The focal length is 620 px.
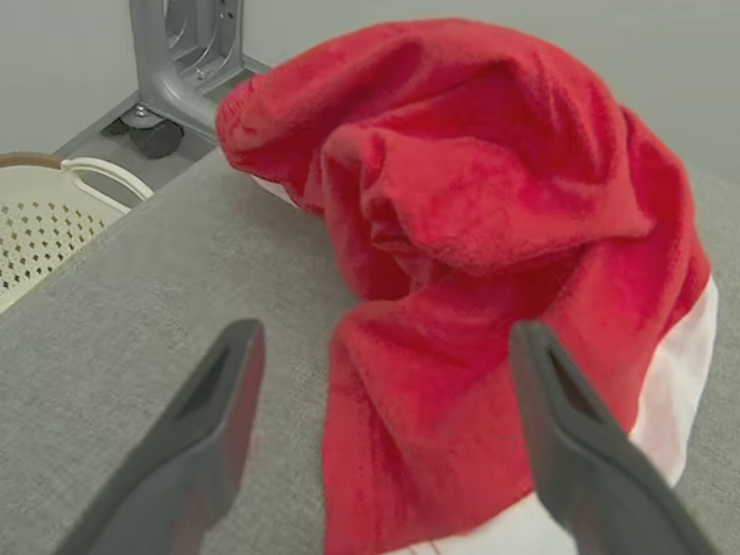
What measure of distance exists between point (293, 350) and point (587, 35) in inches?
21.40

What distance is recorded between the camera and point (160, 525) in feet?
0.225

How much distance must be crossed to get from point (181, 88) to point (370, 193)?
2.178ft

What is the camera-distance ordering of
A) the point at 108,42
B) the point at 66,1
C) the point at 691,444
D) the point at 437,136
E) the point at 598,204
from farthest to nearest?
the point at 108,42 > the point at 66,1 > the point at 691,444 > the point at 437,136 > the point at 598,204

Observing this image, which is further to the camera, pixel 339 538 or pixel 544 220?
pixel 339 538

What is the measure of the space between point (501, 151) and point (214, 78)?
75.0 centimetres

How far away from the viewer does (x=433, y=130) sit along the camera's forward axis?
175 mm

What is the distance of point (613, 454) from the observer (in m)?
0.074

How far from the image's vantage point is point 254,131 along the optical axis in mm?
221

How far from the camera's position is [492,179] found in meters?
0.167

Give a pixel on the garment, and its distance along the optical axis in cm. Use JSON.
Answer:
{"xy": [470, 286], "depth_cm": 18.2}

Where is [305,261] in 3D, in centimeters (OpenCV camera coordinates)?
(-2.7, -0.7, 25.8)

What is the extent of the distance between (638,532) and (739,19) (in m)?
0.635

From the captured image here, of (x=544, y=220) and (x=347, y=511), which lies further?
(x=347, y=511)

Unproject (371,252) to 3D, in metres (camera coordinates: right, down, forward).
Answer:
(0.001, -0.008, 0.204)

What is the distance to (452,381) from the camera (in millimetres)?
178

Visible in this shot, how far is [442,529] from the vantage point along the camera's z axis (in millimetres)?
158

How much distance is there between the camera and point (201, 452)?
0.253ft
